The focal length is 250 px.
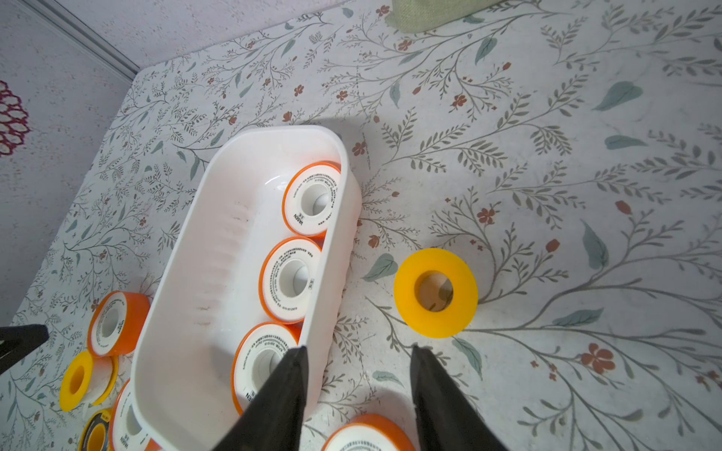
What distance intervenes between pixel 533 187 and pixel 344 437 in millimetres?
225

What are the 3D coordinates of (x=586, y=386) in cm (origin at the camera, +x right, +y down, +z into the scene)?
(14.3, 9.6, 15.7)

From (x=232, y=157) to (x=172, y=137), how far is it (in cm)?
27.1

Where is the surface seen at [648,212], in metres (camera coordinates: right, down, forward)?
(0.198, -0.005, 0.171)

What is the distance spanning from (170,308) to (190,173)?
0.23 meters

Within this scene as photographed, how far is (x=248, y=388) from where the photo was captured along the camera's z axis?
0.21m

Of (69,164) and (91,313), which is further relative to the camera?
(69,164)

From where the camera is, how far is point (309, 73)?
35.5cm

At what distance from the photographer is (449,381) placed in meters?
0.08

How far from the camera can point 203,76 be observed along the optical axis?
469mm

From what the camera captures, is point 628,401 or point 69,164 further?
point 69,164

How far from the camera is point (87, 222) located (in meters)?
0.46

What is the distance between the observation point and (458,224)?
0.705ft

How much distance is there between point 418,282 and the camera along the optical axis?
0.634 feet

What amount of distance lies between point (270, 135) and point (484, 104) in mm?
208

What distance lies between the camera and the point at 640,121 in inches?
7.44

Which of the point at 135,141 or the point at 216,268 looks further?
the point at 135,141

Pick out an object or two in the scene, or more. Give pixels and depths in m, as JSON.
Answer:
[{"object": "yellow spool", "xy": [436, 293], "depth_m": 0.204}]
